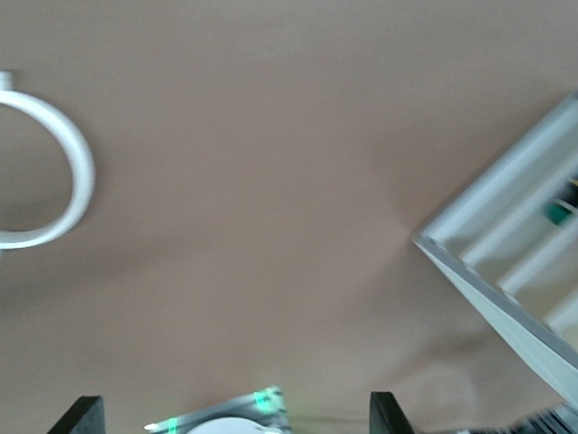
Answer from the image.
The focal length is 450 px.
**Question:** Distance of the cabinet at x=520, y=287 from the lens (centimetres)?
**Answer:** 46.9

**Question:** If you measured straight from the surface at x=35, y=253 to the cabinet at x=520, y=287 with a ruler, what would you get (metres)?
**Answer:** 0.525

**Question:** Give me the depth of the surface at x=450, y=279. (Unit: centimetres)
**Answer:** 63.0

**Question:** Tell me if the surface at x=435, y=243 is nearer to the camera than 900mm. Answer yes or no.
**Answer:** Yes

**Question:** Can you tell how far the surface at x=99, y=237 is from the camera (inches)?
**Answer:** 19.8

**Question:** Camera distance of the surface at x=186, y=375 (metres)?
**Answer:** 0.605

